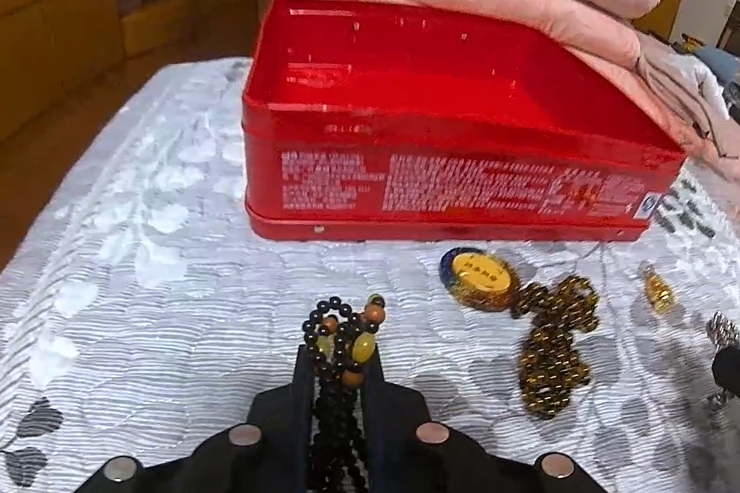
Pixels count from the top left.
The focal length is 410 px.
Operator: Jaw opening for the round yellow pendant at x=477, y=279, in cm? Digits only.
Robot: 3.8
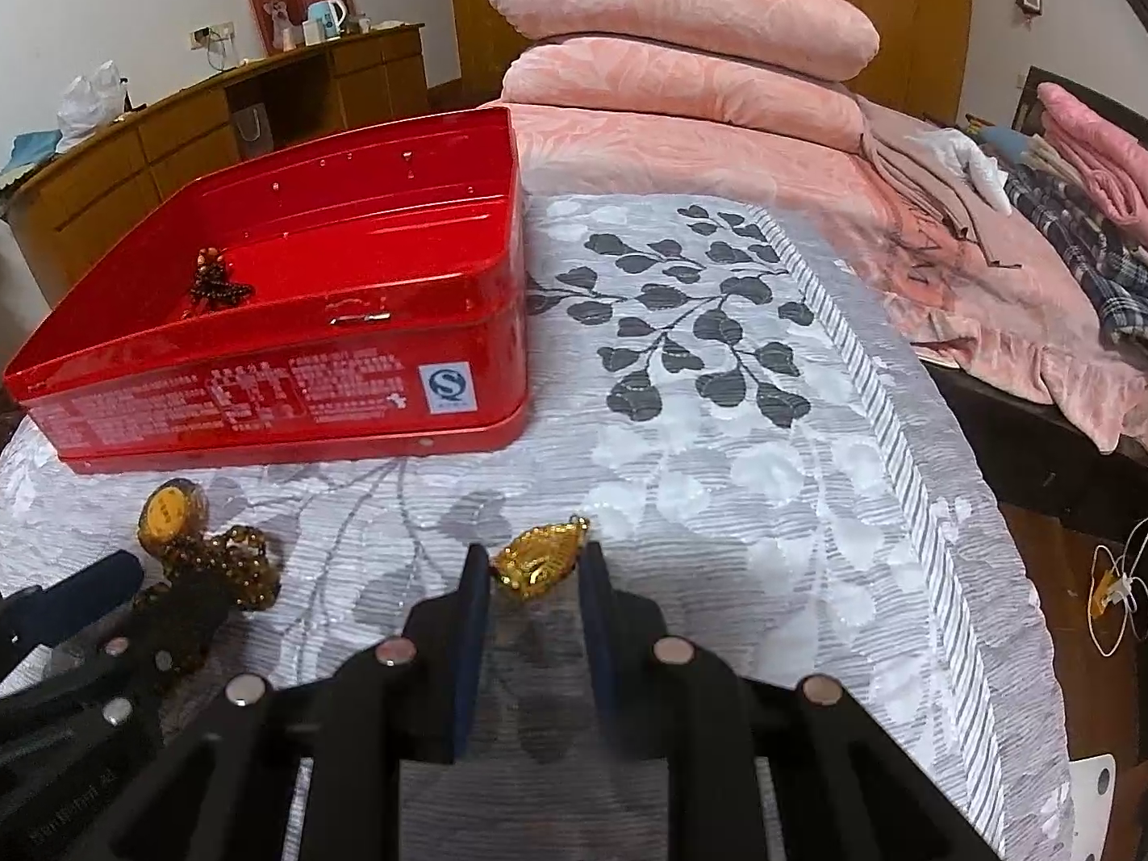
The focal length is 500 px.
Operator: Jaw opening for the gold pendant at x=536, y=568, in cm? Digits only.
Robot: 1.6
